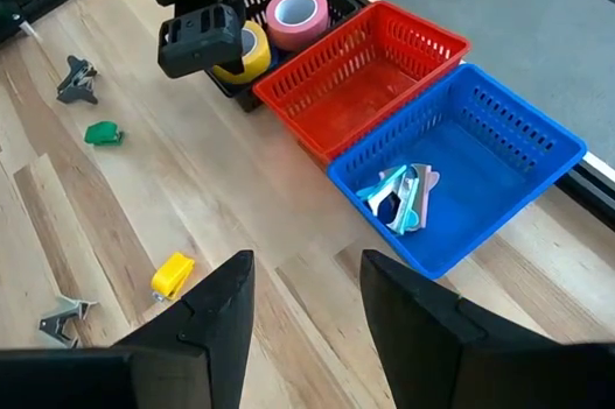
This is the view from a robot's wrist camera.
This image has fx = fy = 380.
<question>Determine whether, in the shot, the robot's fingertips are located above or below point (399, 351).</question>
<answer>above</answer>
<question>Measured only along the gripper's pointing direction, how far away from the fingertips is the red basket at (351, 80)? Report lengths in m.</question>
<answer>0.310 m</answer>
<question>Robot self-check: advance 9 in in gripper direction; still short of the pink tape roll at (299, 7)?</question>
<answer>yes</answer>
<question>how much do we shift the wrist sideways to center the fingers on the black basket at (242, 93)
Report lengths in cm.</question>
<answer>4.4 cm to the left</answer>
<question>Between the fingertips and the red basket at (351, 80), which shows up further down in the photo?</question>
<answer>the fingertips</answer>
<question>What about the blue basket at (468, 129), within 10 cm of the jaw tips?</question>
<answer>no</answer>
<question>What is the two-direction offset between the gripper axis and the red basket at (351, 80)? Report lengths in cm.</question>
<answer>6.6 cm to the right and 3.3 cm up</answer>
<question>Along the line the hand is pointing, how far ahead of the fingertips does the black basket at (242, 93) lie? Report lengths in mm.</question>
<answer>278 mm</answer>
